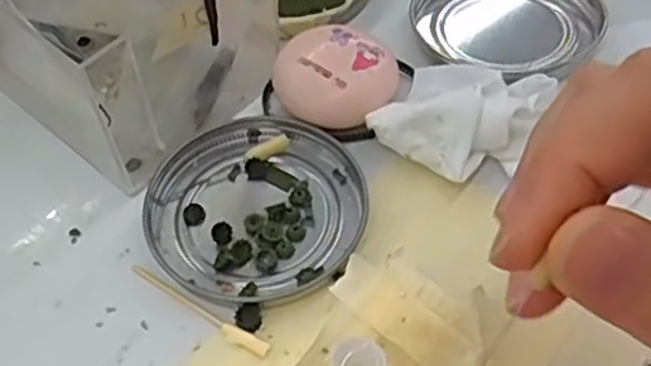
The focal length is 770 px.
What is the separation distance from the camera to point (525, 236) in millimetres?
140

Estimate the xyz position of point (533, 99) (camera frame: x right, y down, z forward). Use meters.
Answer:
(0.076, -0.031, 0.285)

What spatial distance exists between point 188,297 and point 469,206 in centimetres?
10.7

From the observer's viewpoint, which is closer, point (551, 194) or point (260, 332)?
point (551, 194)

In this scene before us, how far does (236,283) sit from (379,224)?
0.06 meters

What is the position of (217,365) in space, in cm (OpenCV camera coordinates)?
(-3.5, 5.9, 24.9)

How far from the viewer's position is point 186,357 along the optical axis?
251mm

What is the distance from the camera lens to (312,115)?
0.30 meters

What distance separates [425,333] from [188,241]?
3.97 inches

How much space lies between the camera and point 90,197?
292 mm

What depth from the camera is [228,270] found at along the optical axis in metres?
0.27

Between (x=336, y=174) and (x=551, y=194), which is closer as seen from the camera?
(x=551, y=194)

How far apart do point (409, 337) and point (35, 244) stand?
5.73 inches

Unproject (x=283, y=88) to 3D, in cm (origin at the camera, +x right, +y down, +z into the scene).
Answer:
(-1.7, -3.7, 30.1)

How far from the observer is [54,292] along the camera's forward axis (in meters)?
0.27

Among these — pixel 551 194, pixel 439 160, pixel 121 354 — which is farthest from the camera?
pixel 439 160

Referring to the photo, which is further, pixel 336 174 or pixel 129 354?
pixel 336 174

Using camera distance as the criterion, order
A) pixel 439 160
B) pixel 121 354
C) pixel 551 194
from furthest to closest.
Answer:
pixel 439 160
pixel 121 354
pixel 551 194

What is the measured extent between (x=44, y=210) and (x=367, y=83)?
0.435 feet

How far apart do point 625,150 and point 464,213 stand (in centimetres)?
14.7

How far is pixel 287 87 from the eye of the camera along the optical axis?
0.30m

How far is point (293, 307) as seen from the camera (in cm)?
26.0

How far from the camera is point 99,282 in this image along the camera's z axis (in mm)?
269
